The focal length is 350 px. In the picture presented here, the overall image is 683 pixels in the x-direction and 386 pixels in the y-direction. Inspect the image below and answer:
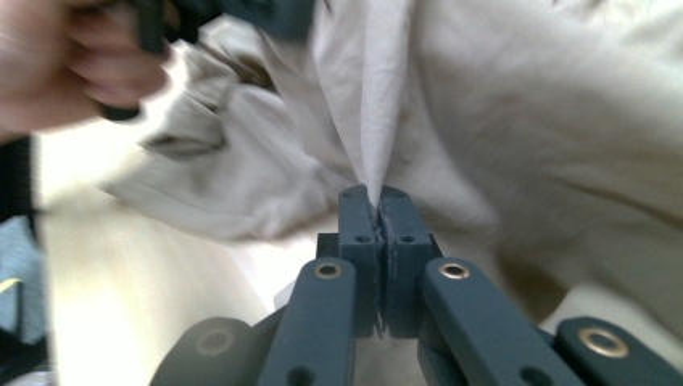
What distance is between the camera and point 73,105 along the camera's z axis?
198 millimetres

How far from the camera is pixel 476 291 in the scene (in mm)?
64

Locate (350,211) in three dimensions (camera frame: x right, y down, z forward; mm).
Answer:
(3, 5, 95)

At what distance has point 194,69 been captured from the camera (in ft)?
0.982

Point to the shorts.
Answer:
(522, 121)

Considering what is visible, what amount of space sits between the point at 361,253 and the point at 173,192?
207mm

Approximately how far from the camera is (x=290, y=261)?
0.194m

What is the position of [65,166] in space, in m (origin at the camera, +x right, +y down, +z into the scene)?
(-0.251, -0.024, 0.317)

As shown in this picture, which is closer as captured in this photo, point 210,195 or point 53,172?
point 210,195

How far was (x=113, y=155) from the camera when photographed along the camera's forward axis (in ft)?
1.012

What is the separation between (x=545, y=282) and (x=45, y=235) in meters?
0.327

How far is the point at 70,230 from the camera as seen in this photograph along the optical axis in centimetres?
25.7

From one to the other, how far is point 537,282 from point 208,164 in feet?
0.706

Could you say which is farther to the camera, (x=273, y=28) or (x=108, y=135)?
(x=108, y=135)

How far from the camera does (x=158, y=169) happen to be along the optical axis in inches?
10.26

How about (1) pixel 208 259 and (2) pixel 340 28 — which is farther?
(1) pixel 208 259

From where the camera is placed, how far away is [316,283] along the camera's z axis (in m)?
0.065

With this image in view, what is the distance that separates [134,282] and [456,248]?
188mm
